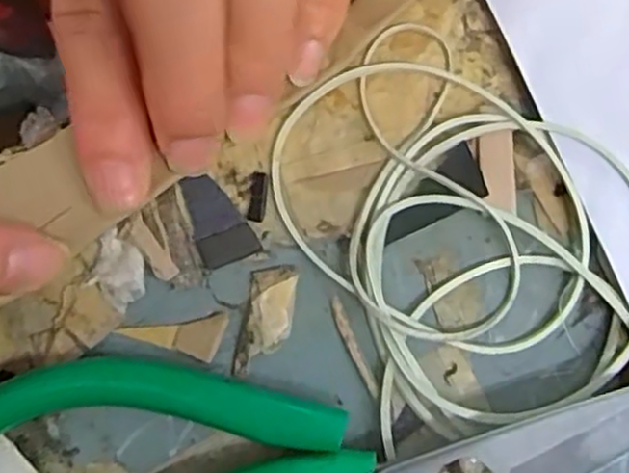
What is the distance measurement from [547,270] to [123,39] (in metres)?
0.107

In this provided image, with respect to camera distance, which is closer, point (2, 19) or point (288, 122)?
point (288, 122)

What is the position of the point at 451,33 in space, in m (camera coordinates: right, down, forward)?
(0.034, -0.050, 0.170)

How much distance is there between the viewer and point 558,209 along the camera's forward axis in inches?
6.30

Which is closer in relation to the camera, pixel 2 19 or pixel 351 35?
pixel 351 35

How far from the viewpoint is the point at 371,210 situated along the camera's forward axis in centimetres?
16.1

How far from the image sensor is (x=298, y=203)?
6.55 inches

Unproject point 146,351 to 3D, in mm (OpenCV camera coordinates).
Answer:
(-36, 25, 163)

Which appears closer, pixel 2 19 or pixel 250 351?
pixel 250 351

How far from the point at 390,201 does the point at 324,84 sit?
33 mm

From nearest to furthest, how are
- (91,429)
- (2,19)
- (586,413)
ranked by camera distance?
(586,413)
(91,429)
(2,19)

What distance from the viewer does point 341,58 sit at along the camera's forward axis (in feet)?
0.559

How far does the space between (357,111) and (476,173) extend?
0.032 metres

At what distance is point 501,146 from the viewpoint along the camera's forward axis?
0.162 metres

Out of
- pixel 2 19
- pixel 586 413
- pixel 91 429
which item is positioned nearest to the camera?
pixel 586 413

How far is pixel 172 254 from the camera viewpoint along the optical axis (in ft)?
0.538

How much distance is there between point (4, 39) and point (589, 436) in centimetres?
98.9

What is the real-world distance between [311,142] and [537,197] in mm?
54

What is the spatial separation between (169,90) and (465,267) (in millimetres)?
75

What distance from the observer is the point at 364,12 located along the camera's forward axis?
0.170 metres

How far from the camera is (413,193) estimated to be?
163mm

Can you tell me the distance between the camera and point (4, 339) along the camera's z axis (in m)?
0.166

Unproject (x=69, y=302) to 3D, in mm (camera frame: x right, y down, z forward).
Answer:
(-54, 14, 165)
